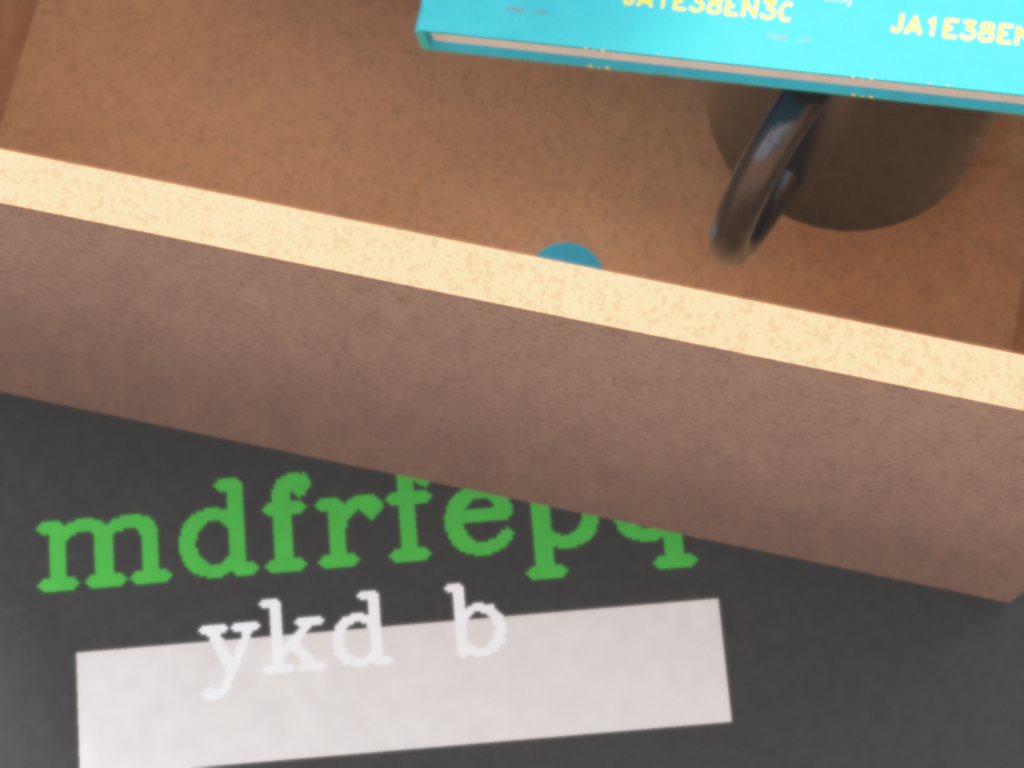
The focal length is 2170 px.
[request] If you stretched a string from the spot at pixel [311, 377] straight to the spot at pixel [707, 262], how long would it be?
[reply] 13.8 centimetres
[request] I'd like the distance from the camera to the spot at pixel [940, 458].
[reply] 44.1 centimetres
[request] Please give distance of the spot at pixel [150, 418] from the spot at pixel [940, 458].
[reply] 22.2 centimetres
